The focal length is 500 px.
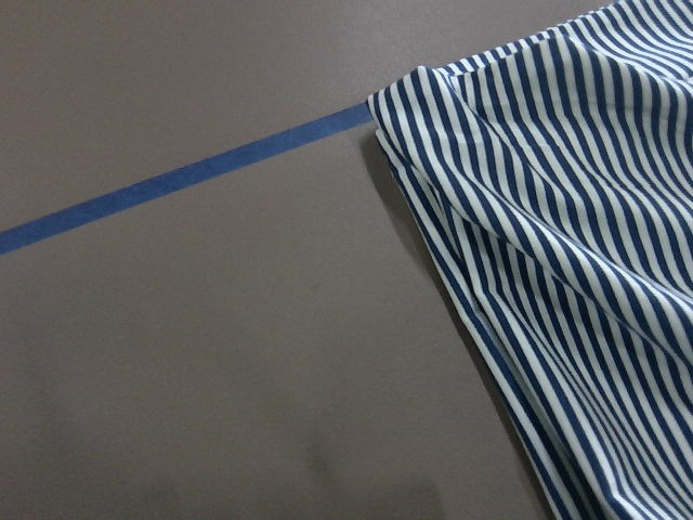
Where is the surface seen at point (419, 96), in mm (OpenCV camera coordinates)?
(30, -69, 208)

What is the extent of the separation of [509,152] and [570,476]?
0.123 m

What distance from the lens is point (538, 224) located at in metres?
0.191

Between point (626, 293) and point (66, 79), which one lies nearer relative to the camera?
point (626, 293)

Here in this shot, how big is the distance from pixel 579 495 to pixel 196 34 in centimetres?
25.1

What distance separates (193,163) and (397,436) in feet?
0.459

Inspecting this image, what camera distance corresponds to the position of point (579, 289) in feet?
0.605

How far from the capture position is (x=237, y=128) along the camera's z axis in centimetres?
22.3

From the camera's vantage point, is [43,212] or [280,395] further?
[43,212]

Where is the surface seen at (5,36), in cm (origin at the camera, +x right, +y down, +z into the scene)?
(-16.3, -10.8, 23.8)

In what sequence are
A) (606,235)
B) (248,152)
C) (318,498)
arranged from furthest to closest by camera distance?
(248,152) > (606,235) > (318,498)

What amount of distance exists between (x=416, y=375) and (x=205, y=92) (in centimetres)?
15.5

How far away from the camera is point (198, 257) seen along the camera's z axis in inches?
8.03

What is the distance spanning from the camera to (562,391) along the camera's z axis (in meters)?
0.181

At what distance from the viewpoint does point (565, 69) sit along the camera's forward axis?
0.209 meters

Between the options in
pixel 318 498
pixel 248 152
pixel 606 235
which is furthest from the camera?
pixel 248 152

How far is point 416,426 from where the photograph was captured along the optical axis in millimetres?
184

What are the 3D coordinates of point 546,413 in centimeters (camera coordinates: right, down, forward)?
(7.1, 5.3, 17.9)

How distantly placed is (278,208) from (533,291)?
0.350 ft

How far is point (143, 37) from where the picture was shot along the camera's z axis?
0.781ft

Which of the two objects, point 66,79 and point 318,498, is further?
point 66,79

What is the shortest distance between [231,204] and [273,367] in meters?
0.071

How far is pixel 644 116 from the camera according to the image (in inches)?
8.20
